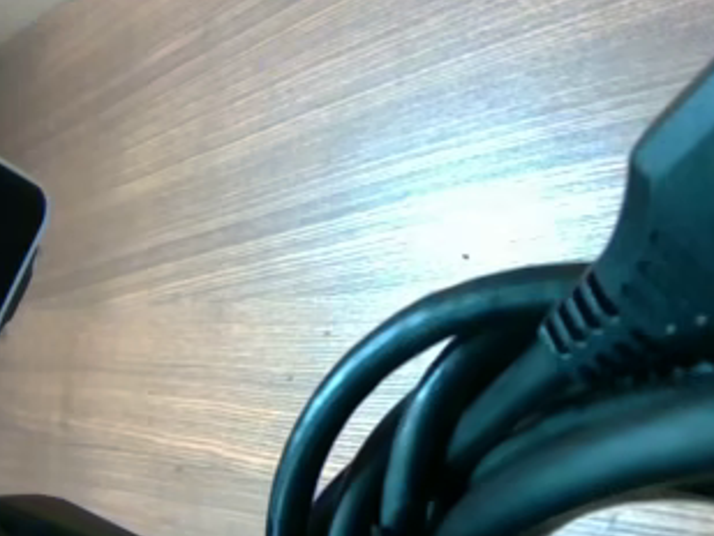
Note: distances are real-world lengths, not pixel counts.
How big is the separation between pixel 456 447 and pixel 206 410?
0.41 m

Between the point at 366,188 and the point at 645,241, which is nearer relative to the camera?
the point at 645,241

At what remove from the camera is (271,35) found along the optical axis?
1.571 feet

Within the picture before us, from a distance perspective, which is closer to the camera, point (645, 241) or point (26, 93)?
point (645, 241)

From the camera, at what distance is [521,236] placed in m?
0.32

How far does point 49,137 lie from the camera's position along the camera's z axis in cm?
70.5

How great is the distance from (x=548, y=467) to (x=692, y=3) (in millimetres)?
267

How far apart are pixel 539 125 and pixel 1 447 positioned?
0.58 meters

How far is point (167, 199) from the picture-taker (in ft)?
1.78

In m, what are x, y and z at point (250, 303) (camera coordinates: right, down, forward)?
(-0.062, 0.022, 0.455)

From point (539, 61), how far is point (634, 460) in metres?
0.29

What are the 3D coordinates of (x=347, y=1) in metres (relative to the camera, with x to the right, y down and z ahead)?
(-0.004, -0.149, 0.431)

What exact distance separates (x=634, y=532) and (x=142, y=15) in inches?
20.73

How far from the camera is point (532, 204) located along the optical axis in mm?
320

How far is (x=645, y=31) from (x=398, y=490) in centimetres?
26.3

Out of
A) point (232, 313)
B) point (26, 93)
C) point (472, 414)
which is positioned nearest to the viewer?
point (472, 414)

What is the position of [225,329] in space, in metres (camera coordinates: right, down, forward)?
(-0.079, 0.038, 0.470)

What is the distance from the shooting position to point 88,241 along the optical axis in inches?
24.40

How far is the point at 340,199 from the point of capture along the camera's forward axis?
1.345 ft

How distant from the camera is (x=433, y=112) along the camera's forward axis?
37.0 centimetres

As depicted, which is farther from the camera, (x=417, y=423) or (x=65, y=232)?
(x=65, y=232)

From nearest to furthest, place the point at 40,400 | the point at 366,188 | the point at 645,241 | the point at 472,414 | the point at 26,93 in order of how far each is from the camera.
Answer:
the point at 645,241, the point at 472,414, the point at 366,188, the point at 40,400, the point at 26,93

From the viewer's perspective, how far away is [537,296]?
7.8 centimetres
